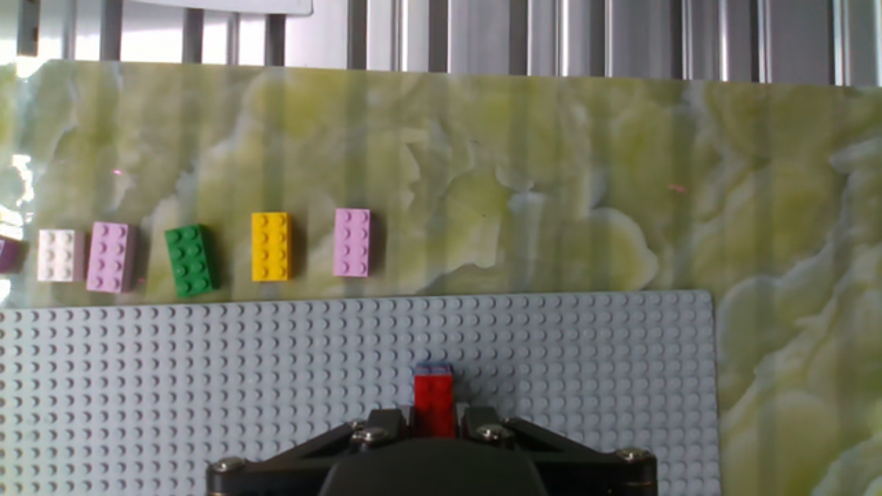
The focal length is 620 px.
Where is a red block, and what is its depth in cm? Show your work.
Pixel: (436, 398)
Endpoints: (415, 407), (452, 405)
Size in the image = √((452 - 415)² + (407 - 405)²) = 37 px
Real size ≈ 1.3 cm
Depth = focal length × real size / size in the image = 620 × 1.3 / 37 = 21.8 cm
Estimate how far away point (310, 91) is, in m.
0.30
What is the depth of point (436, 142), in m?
0.30
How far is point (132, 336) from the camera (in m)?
0.29
